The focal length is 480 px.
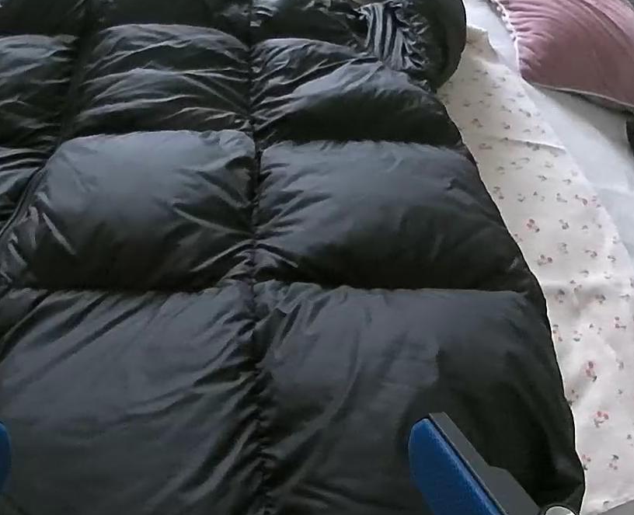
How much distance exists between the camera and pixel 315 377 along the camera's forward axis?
0.19 m

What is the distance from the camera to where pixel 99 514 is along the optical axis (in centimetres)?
14.5

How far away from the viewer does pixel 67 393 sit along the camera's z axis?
179 mm

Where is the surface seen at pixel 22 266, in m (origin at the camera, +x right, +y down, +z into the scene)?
(-0.161, 0.003, 0.229)

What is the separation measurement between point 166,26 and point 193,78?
82 mm

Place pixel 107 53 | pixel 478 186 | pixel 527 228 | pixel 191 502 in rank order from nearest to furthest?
1. pixel 191 502
2. pixel 478 186
3. pixel 107 53
4. pixel 527 228

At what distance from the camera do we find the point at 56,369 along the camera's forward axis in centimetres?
19.0

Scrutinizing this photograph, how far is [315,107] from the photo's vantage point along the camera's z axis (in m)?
0.35

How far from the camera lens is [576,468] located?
184mm

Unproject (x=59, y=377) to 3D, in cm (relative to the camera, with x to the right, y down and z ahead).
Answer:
(-11.3, 5.4, 18.6)

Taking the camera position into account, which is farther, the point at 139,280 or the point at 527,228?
the point at 527,228

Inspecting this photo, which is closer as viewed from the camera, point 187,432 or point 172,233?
point 187,432

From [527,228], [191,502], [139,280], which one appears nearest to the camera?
[191,502]

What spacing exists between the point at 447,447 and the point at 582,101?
759 millimetres

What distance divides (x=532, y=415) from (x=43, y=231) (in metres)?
0.27

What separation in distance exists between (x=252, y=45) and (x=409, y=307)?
0.31m

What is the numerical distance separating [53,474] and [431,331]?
165mm

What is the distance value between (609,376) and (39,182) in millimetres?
470

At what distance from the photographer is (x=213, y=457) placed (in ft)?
0.55

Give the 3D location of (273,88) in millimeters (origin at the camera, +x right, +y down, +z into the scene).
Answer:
(-31, -138, 373)

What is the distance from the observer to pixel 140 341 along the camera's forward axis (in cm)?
20.6

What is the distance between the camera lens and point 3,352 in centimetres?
19.9

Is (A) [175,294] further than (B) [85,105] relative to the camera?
No
